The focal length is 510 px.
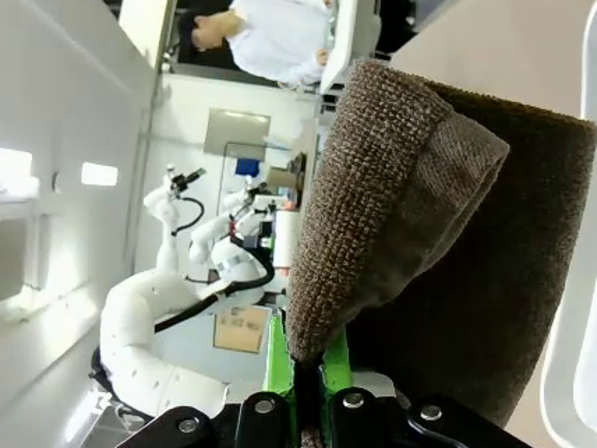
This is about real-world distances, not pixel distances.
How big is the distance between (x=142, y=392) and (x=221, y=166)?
4.984m

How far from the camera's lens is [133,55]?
4.699m

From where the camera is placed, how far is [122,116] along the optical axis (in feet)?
15.343

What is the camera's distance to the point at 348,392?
4.20 inches

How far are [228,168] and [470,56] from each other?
520.7 centimetres

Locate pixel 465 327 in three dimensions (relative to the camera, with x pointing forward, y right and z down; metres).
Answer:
(0.142, 0.048, 0.030)

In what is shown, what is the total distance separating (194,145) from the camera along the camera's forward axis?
5.649 meters

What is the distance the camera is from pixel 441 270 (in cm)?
13.9

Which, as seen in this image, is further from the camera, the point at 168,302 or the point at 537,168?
the point at 168,302

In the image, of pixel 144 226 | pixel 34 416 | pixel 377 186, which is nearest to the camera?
pixel 377 186

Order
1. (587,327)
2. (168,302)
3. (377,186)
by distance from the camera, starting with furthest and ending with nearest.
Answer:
(168,302) > (587,327) > (377,186)

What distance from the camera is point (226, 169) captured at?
574.4 cm

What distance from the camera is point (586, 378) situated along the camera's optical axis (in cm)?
34.6

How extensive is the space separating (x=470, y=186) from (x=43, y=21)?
331.3cm

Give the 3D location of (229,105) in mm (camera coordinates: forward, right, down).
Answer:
(5685, -787, -1346)

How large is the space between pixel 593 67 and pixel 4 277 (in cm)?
313.1

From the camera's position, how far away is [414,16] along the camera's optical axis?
11.671ft

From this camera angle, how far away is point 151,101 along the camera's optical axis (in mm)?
5507

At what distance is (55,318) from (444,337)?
3.969 metres

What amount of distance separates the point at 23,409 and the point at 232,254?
278.6 centimetres

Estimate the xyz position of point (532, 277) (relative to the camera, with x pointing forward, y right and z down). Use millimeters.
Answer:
(140, 69, 16)
